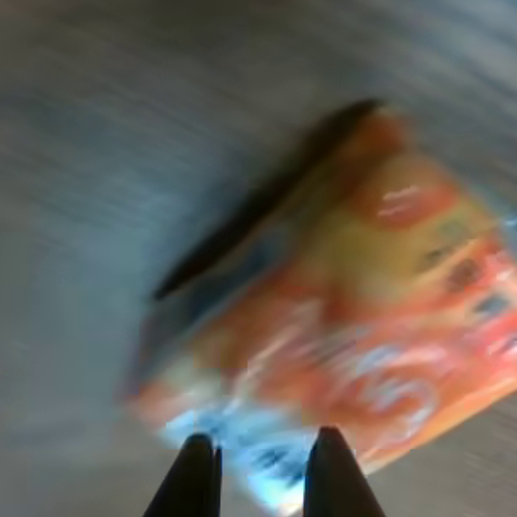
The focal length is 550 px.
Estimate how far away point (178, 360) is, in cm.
10.3
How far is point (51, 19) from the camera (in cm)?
9.6
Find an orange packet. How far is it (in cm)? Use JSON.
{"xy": [383, 319], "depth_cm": 8.9}
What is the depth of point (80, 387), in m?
0.15
